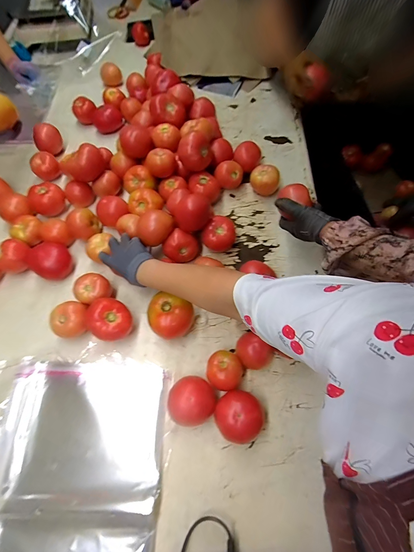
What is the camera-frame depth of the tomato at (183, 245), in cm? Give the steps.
Opposite edges: (167, 237), (195, 258)
Real size across the view ≈ 8.4 cm
Apparent size = √((195 − 167)² + (258 − 237)²) = 35 px
Focal length ≈ 260 px
Depth = focal length × real size / apparent size = 260 × 8.4 / 35 = 62.4 cm
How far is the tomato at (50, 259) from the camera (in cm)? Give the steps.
Opposite edges: (26, 261), (74, 262)
Real size across the view ≈ 11.4 cm
Apparent size = √((74 − 26)² + (262 − 261)²) = 48 px
Depth = focal length × real size / apparent size = 260 × 11.4 / 48 = 61.8 cm
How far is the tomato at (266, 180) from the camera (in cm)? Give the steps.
Opposite edges: (264, 164), (264, 196)
Real size across the view ≈ 9.1 cm
Apparent size = 196 − 164 = 32 px
Depth = focal length × real size / apparent size = 260 × 9.1 / 32 = 73.9 cm
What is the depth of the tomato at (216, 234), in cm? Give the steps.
Opposite edges: (218, 215), (218, 252)
Real size across the view ≈ 9.3 cm
Apparent size = 252 − 215 = 37 px
Depth = focal length × real size / apparent size = 260 × 9.3 / 37 = 65.4 cm
